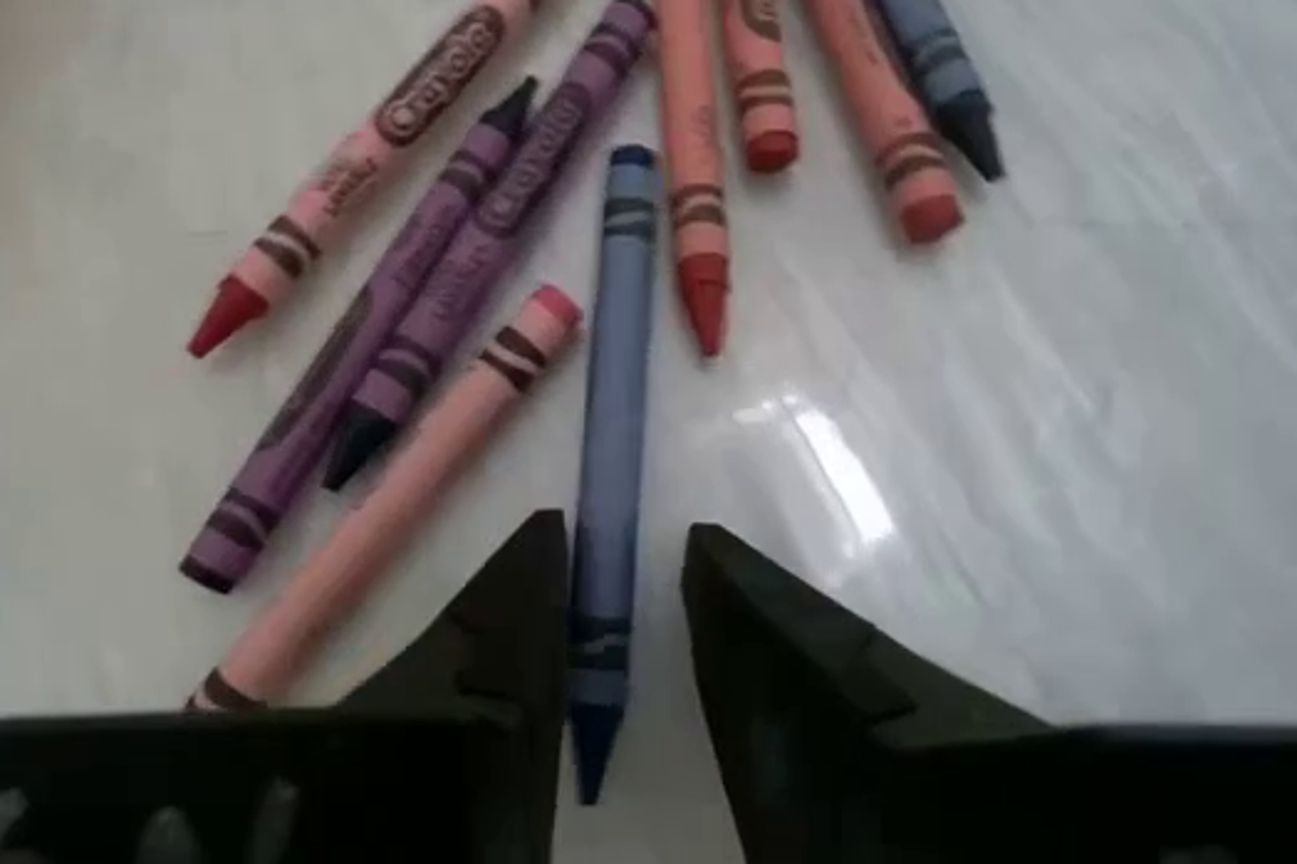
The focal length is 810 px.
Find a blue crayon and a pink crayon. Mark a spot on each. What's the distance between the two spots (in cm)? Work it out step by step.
Blue crayon: at (615, 444), depth ≈ 11.0 cm
Pink crayon: at (392, 508), depth ≈ 11.0 cm
Offset across the image ≈ 3.2 cm
Depth offset = 11.0 - 11.0 = 0.0 cm
Distance = sqrt(offset across the image^2 + depth offset^2) = sqrt(3.2^2 + 0.0^2) = 3.2 cm
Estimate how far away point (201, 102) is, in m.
0.145
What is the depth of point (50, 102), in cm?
14.6
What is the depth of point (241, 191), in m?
0.138
